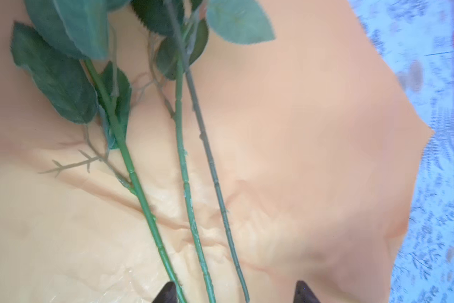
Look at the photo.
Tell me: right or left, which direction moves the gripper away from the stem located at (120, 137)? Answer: right
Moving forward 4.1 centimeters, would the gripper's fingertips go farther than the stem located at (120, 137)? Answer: no
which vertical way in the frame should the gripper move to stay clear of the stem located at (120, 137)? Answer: down
